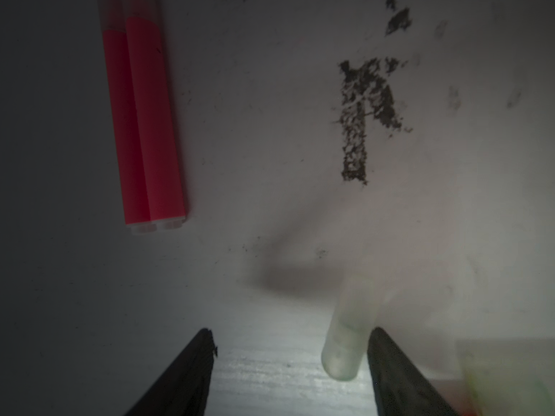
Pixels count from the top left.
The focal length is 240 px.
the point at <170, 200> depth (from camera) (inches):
4.7
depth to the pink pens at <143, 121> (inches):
4.6
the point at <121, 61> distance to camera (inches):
4.8
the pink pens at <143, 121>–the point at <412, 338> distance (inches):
5.8
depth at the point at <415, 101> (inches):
3.5
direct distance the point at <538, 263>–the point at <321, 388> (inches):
3.7
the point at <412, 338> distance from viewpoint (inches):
3.7
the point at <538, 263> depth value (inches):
3.0
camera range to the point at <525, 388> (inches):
3.2
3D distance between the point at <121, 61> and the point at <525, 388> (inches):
8.3
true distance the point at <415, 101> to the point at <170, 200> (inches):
4.5
